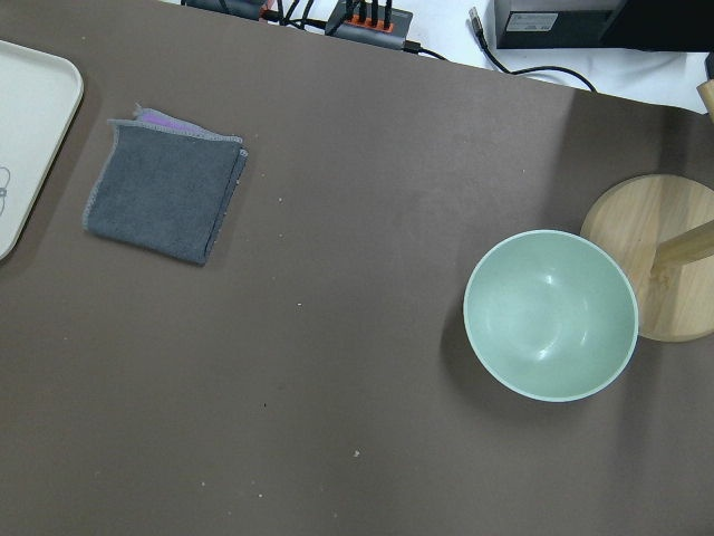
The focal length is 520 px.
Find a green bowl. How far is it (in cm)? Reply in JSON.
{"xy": [551, 304], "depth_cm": 44.3}
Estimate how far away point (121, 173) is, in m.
0.49
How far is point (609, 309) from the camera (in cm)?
41.6
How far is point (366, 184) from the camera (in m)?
0.49
